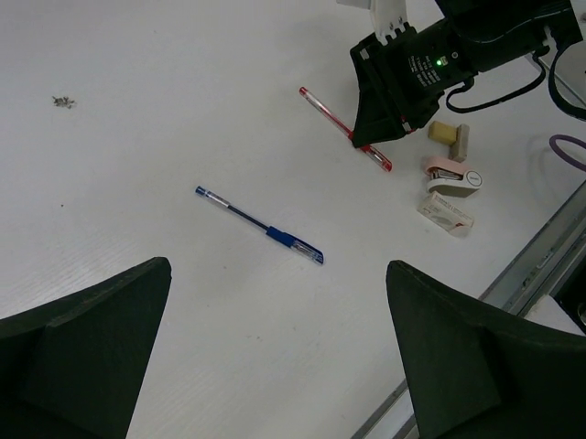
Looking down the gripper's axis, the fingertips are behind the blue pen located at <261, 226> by 15 cm.
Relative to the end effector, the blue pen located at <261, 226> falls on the left.
